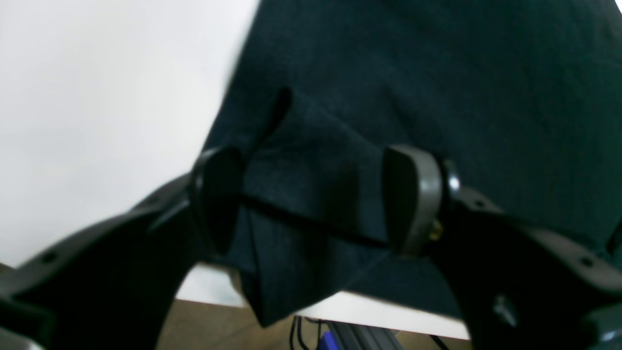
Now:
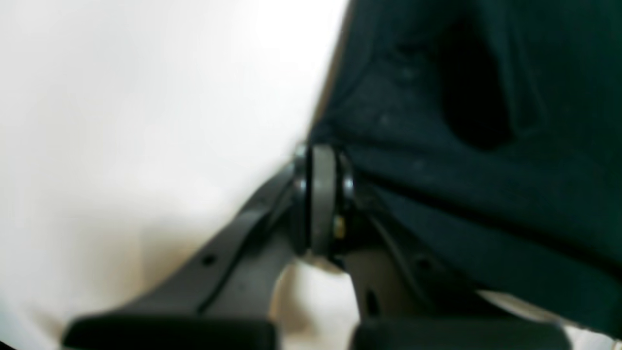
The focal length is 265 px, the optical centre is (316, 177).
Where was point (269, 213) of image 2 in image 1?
on the gripper
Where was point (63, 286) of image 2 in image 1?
out of view
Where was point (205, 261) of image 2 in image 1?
on the gripper
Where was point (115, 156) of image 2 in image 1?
out of view
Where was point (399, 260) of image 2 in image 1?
on the gripper
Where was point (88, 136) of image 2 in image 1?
out of view
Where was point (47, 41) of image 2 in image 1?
out of view
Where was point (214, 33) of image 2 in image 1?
out of view
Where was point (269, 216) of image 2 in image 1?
on the gripper
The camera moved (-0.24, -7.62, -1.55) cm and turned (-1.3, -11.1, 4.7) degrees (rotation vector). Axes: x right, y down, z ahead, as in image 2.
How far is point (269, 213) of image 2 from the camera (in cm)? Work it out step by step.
Match in image 1: it moves with the camera, so can't triangulate
Depth: about 8.6 cm
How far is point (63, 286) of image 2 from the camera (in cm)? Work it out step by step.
Match in image 1: out of view, so can't triangulate
Depth: about 14.1 cm
